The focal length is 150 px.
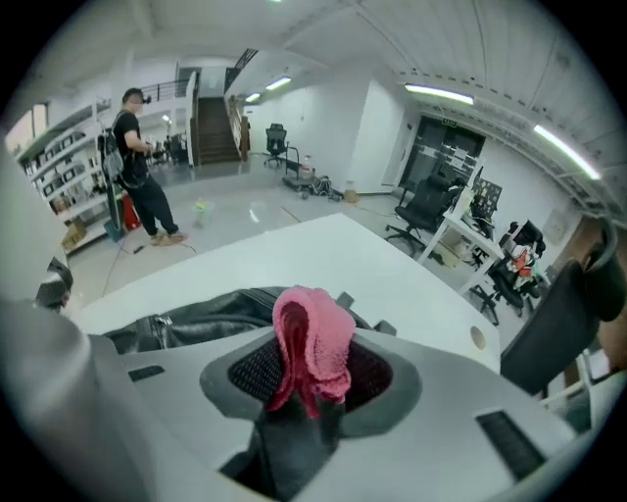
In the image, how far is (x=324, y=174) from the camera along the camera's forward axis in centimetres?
304.4

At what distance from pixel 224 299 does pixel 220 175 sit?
160.19 inches

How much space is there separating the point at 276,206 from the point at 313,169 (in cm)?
169.3

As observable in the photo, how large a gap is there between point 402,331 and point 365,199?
11.453ft

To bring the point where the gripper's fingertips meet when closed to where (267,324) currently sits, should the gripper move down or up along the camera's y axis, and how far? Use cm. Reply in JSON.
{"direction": "down", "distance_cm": 2.6}

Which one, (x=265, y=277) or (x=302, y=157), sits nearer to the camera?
(x=265, y=277)

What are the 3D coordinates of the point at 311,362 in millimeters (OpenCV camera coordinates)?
(-1, 61, 73)

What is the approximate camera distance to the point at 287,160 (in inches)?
112.26

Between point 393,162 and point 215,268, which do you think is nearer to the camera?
point 215,268

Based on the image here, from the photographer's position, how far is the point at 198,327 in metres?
0.12

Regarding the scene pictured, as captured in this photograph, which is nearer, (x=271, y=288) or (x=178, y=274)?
(x=271, y=288)

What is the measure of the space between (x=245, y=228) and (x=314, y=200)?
1457mm

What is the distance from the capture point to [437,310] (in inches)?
9.48

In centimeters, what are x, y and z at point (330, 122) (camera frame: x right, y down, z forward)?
(38.2, -274.6, 243.4)

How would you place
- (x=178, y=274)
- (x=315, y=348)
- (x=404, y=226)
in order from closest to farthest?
1. (x=315, y=348)
2. (x=178, y=274)
3. (x=404, y=226)

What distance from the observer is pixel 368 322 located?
215 mm

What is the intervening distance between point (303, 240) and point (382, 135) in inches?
143.77

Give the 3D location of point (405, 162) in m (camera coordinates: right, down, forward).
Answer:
(2.786, -2.790, 3.582)

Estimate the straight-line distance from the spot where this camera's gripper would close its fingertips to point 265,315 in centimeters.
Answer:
7.6

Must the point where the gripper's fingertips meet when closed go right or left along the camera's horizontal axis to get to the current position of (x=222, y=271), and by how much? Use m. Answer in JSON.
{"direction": "left", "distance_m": 0.155}

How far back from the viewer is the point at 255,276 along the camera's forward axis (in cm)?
25.1

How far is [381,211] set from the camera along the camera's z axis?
2829mm

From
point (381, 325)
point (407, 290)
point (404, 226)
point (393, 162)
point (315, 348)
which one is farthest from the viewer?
point (393, 162)

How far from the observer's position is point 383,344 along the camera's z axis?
74mm

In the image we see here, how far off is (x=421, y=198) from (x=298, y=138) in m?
3.27

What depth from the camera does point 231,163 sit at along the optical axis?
3.93 metres

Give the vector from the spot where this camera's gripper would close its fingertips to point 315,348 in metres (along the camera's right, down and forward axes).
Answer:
(0.009, -0.001, -0.032)
